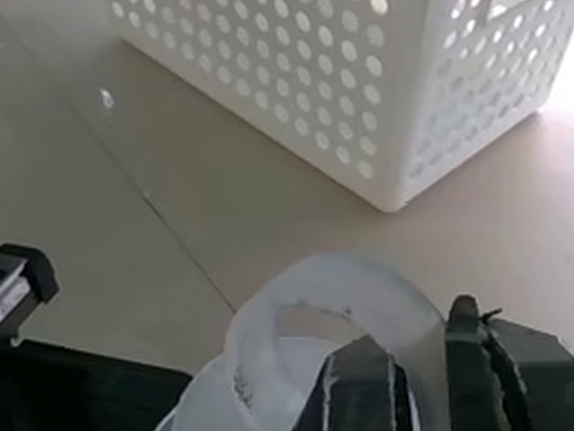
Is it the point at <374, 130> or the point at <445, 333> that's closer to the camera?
the point at <445, 333>
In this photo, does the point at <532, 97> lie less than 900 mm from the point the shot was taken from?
yes
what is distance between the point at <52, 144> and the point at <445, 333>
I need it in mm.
389 mm
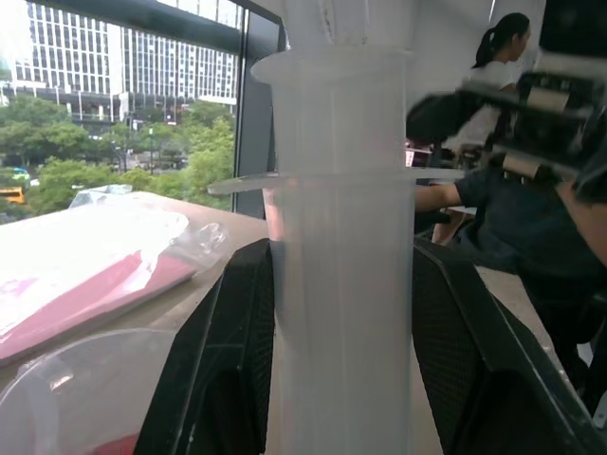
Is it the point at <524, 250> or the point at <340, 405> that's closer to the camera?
the point at <340, 405>
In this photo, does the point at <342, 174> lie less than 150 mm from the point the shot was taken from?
yes
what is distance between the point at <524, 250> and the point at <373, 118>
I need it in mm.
951 mm
